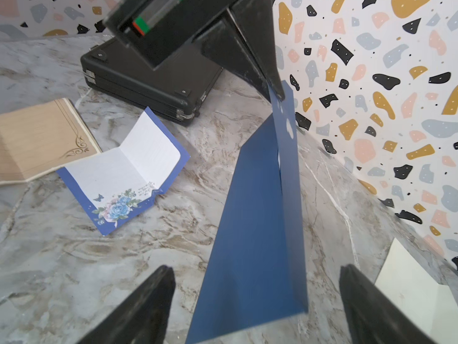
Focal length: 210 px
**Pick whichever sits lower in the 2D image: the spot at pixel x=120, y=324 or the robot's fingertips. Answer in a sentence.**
In the 2D image, the spot at pixel x=120, y=324 appears lower than the robot's fingertips.

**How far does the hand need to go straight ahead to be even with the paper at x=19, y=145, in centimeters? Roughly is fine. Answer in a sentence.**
In the pointing direction, the distance still to close between the jaws and the paper at x=19, y=145 is 21 cm.

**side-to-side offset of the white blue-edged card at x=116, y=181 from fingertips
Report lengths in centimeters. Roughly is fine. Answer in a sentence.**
To line the gripper up with the white blue-edged card at x=116, y=181, it needs to move 22 cm to the left.

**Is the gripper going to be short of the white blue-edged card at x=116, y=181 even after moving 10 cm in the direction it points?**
yep

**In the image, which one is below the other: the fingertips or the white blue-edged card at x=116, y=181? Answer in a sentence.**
The fingertips appear below the white blue-edged card at x=116, y=181 in the image.

